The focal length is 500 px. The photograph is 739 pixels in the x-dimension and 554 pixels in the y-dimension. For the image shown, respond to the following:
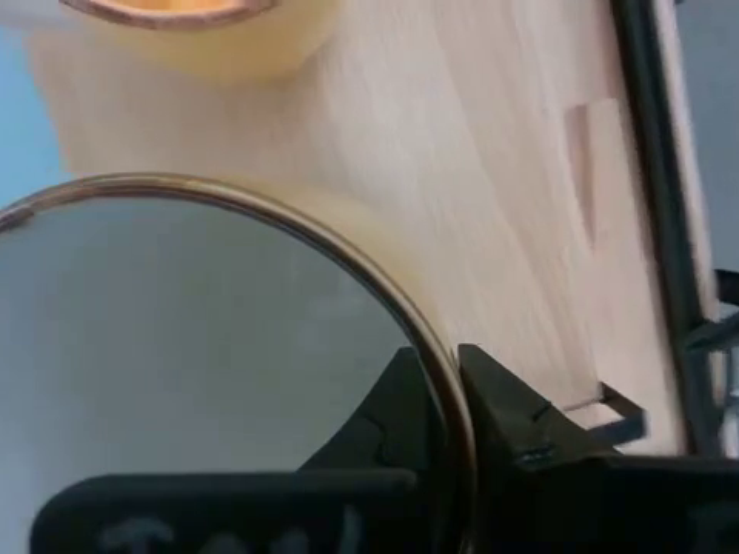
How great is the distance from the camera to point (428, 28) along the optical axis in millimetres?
203

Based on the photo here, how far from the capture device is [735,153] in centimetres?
122.3

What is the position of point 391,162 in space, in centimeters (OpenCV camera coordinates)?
(0.9, -4.8, 21.0)

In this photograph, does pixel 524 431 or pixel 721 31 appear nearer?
pixel 524 431

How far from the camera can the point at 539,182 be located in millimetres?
216

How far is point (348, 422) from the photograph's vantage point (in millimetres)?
71

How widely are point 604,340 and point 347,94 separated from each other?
287 millimetres

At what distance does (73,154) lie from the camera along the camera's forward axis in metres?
0.202

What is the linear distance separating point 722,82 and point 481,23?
134.1cm

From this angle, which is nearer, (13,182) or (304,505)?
(304,505)

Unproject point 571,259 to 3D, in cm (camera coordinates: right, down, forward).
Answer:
(9.1, -0.8, 22.2)

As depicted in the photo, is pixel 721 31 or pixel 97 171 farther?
pixel 721 31

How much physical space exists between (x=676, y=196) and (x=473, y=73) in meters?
0.237

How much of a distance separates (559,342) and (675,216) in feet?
0.678

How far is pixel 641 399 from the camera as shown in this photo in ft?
1.276

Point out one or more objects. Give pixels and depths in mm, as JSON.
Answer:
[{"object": "large cream mug", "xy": [150, 370], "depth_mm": 123}]

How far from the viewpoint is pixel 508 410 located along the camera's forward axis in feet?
0.240

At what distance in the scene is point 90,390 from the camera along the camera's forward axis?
12.4 centimetres
